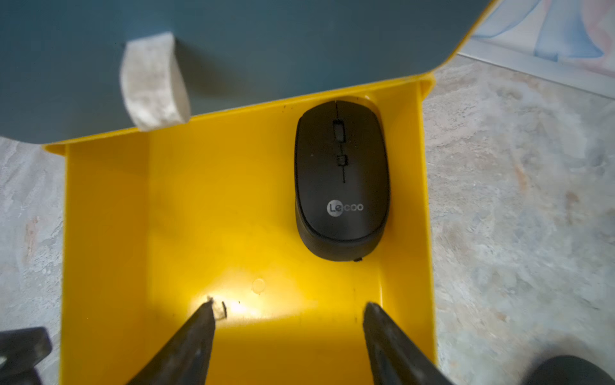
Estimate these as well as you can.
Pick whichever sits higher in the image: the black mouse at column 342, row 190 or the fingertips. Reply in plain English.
The black mouse at column 342, row 190 is higher in the image.

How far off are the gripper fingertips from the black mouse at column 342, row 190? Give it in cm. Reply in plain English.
approx 7.2 centimeters

